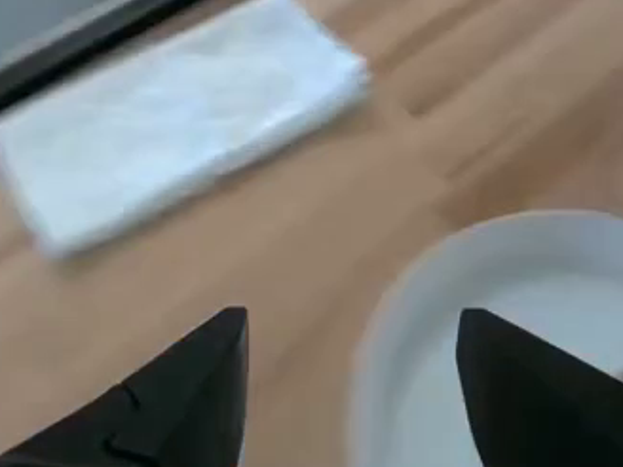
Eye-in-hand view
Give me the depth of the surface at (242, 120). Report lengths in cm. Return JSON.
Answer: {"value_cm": 40.8}
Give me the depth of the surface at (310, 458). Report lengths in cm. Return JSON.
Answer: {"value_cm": 32.2}
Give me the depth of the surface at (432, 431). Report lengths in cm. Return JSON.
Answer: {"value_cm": 33.0}
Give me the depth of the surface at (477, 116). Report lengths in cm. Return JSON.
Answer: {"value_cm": 43.4}
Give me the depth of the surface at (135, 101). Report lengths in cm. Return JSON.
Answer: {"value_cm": 41.2}
